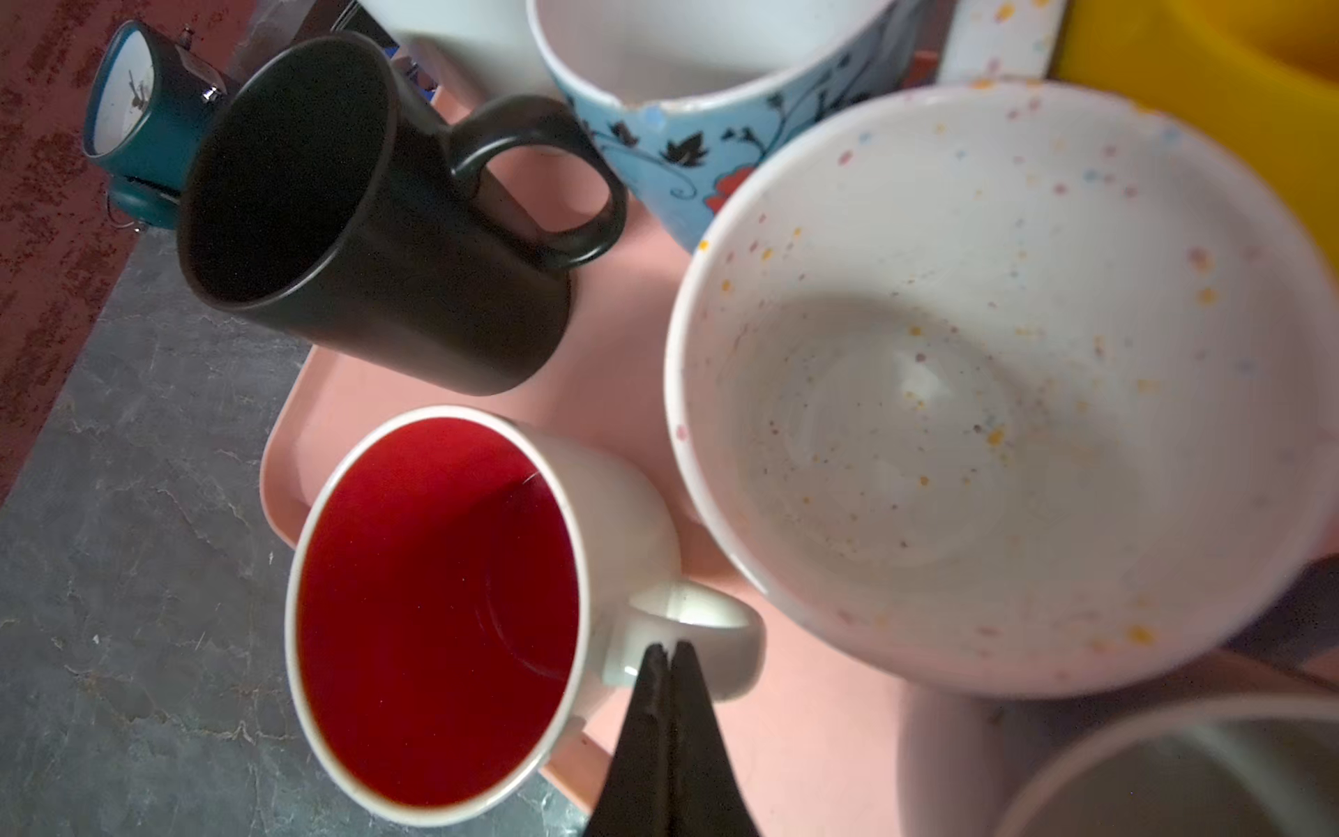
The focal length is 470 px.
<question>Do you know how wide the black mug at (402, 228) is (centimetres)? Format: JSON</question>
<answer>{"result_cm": 7.3}</answer>
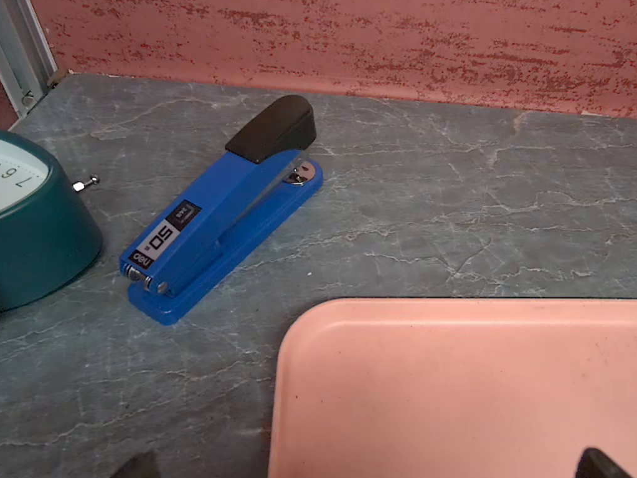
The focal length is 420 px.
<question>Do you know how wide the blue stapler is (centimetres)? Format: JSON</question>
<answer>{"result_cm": 5.2}</answer>
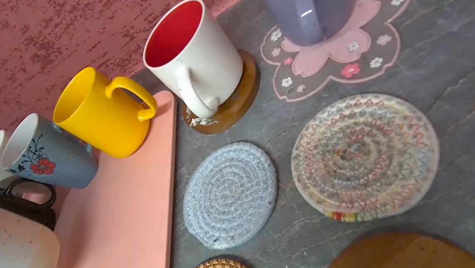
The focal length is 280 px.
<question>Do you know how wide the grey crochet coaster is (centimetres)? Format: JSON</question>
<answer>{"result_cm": 10.4}</answer>
